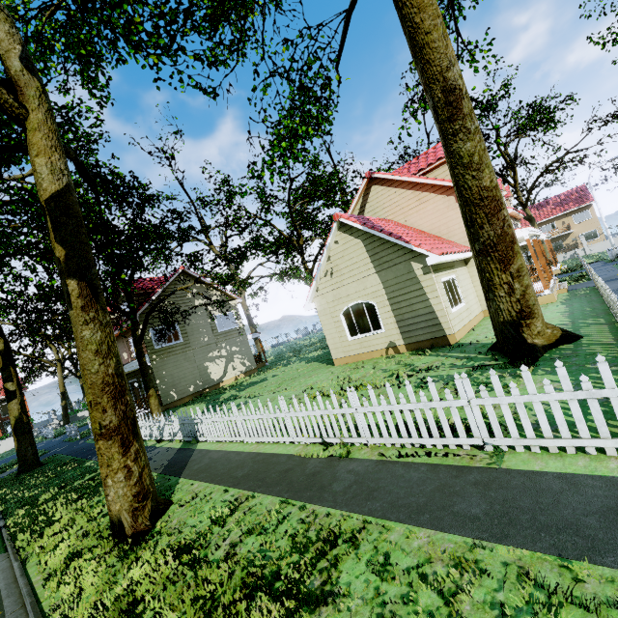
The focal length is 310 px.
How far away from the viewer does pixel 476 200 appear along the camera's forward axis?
755 cm

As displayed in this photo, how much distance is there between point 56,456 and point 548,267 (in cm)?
3036

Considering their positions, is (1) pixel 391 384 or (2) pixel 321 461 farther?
(1) pixel 391 384

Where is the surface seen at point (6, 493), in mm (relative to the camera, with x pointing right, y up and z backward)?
(-11787, -7200, -12031)

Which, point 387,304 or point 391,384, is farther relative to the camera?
point 387,304

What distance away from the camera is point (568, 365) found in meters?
6.36

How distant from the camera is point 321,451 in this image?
19.7ft

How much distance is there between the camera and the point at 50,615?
4133mm

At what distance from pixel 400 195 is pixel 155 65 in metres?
12.4

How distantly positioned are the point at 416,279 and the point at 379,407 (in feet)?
26.0

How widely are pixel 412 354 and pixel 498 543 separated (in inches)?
365

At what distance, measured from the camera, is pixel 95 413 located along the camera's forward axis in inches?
215

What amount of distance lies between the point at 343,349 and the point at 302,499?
10489 millimetres

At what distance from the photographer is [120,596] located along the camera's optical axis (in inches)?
154

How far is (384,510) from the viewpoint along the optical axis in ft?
12.7

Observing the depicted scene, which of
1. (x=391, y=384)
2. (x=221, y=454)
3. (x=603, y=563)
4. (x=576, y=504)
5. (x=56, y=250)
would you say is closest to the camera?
(x=603, y=563)

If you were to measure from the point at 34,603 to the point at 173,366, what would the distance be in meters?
17.6

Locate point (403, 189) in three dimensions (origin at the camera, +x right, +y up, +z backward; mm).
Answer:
(5127, 6495, -16828)

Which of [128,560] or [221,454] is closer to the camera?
[128,560]

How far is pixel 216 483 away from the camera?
631cm

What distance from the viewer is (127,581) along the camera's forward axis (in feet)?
13.6

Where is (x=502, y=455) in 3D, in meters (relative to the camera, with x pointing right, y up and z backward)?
(2.61, -1.97, -4.17)

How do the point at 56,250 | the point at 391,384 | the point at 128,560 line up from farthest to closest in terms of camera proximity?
1. the point at 391,384
2. the point at 56,250
3. the point at 128,560
